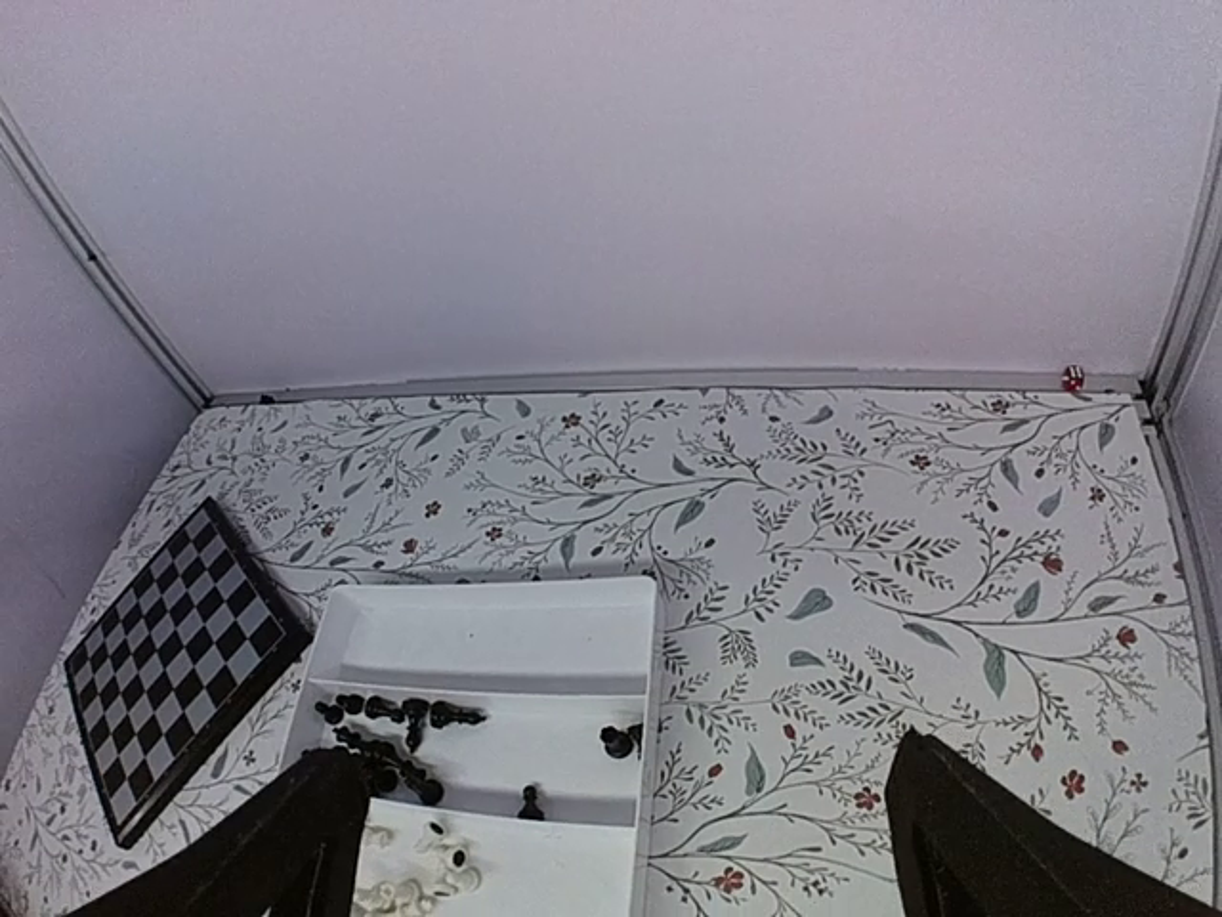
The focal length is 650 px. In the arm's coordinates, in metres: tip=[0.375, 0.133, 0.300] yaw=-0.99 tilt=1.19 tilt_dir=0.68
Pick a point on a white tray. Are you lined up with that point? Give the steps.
White tray: pixel (554, 658)
Spot straight below the gripper: (760, 888)
Offset right in the picture ≈ -0.121 m
Offset up in the picture ≈ 0.164 m
Picture right, in the arm's axes = (cos(yaw), sin(yaw)) = (cos(-0.99), sin(-0.99)) = (0.549, -0.836)
Picture up, in the arm's axes = (-sin(yaw), cos(yaw)) = (0.836, 0.549)
Move = offset right × picture right + offset up × picture up = -0.121 × (0.549, -0.836) + 0.164 × (0.836, 0.549) = (0.071, 0.191) m
Target = tip + move = (0.375, 0.133) + (0.071, 0.191) = (0.446, 0.324) m
Length of the move = √(0.071² + 0.191²) = 0.204 m
Lined up (within 0.02 m)? 0.204 ≥ 0.02, so no
